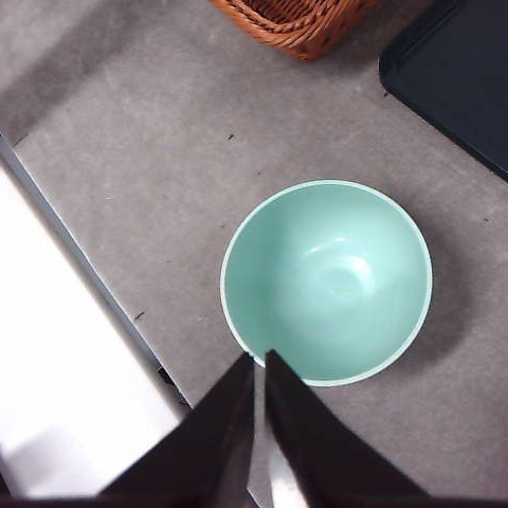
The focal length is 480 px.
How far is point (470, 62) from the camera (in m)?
0.34
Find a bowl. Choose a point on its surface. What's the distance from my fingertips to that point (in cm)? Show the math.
Where the fingertips would meet: pixel (261, 367), depth ≈ 12.3 cm
Bowl: pixel (325, 280), depth ≈ 32.5 cm
Forward = object depth − fingertip depth = 32.5 − 12.3 = 20.2 cm
Right of the fingertips ≈ 4.6 cm
Down from the fingertips ≈ -1.0 cm
Straight-line distance = √(forward² + right² + down²) = √(20.2² + 4.6² + (-1.0)²) = 20.7 cm
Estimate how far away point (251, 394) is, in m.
0.10
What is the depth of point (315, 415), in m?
0.09
